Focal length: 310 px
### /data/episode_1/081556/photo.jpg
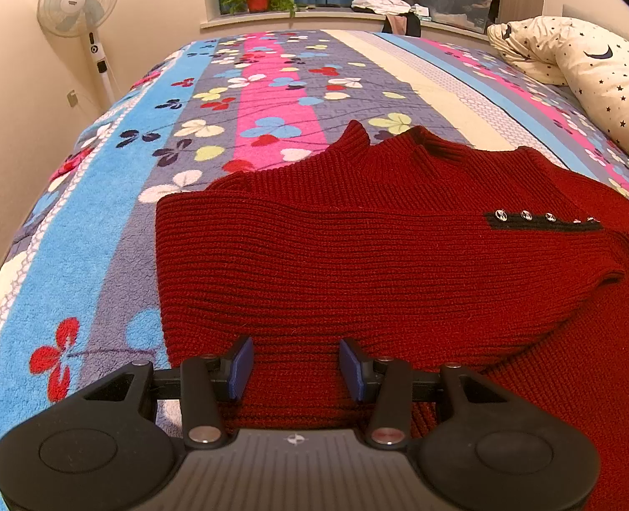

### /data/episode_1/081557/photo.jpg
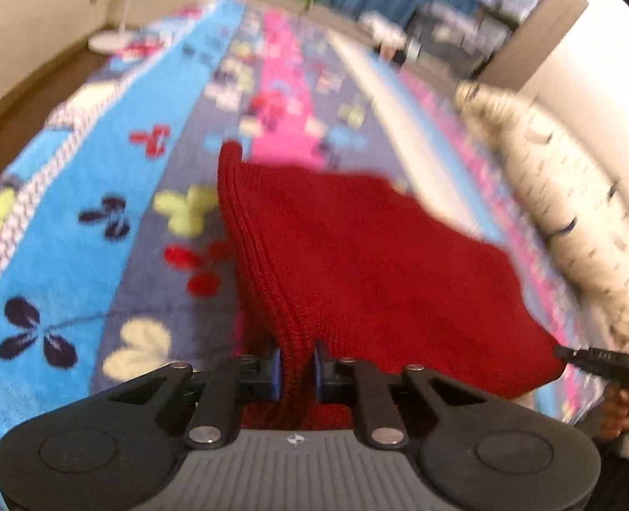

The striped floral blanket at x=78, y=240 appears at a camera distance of 21.3 centimeters.
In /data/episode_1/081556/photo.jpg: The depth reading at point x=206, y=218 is 20.8 centimeters.
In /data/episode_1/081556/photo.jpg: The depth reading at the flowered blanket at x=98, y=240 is 24.5 centimeters.
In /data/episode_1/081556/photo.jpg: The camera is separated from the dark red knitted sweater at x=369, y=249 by 20.8 centimeters.
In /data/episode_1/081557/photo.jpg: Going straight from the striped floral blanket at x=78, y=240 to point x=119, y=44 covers 186.5 centimeters.
